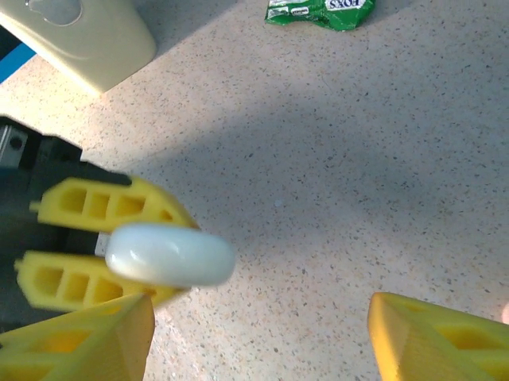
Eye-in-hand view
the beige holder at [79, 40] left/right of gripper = left
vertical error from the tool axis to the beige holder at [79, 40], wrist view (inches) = 2.9 up
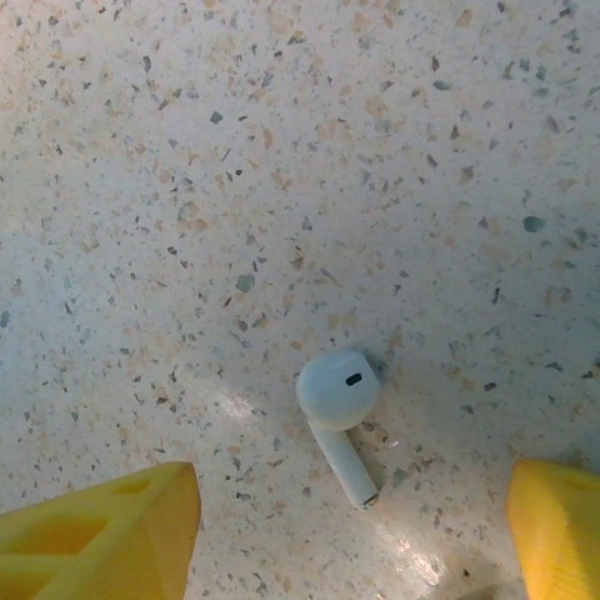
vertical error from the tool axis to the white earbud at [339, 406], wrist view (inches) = 0.5 up
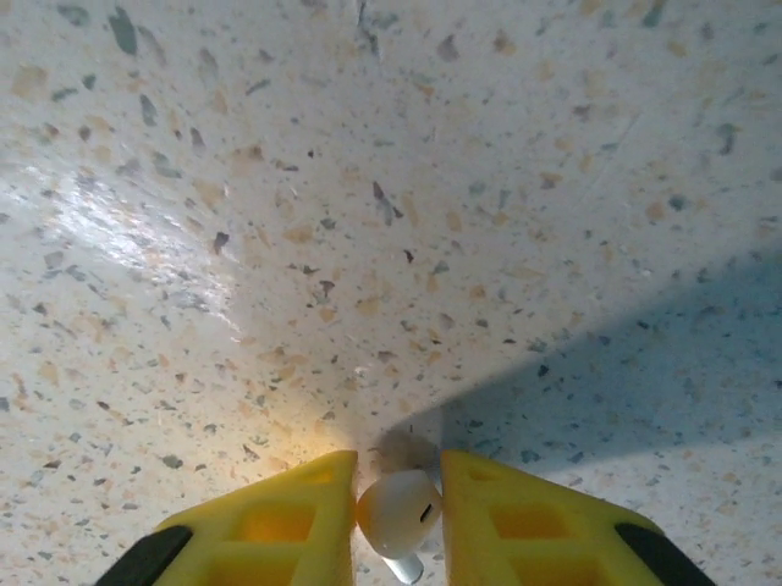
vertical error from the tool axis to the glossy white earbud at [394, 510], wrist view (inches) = 0.1 down
